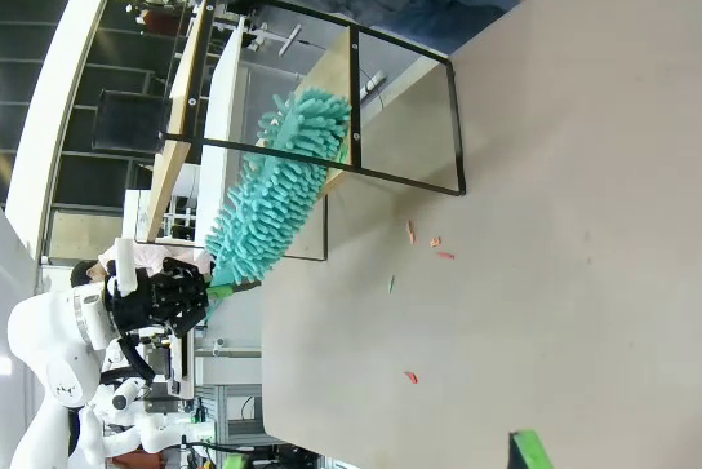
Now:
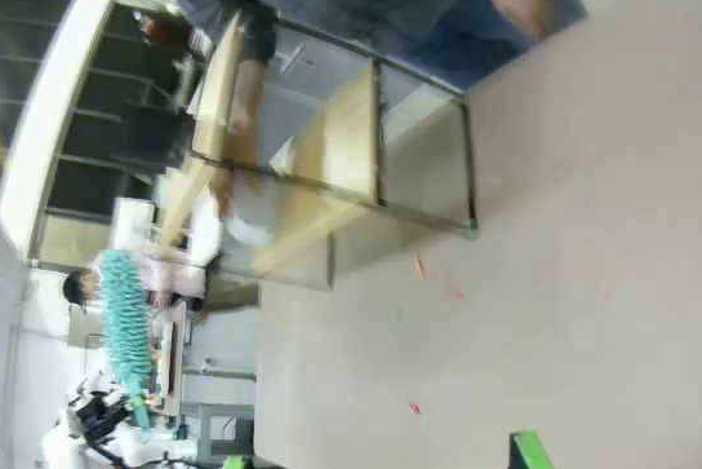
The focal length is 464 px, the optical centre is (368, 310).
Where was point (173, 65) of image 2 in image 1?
[173, 54]
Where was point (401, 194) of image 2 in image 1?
[388, 161]
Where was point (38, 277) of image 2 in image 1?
[48, 273]
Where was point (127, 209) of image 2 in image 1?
[133, 199]
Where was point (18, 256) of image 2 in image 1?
[27, 254]
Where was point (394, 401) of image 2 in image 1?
[394, 372]
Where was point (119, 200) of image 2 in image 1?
[128, 191]
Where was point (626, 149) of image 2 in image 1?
[611, 98]
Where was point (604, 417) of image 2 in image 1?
[602, 381]
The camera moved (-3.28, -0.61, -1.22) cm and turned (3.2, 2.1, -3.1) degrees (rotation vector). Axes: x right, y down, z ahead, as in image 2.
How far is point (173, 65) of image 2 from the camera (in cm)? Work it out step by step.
In image 1: (173, 54)
Lens distortion: too large to triangulate
Depth by eye ≈ 517.4 cm
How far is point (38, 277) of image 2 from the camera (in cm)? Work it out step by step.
In image 1: (48, 273)
Lens distortion: too large to triangulate
Depth by eye ≈ 450.9 cm
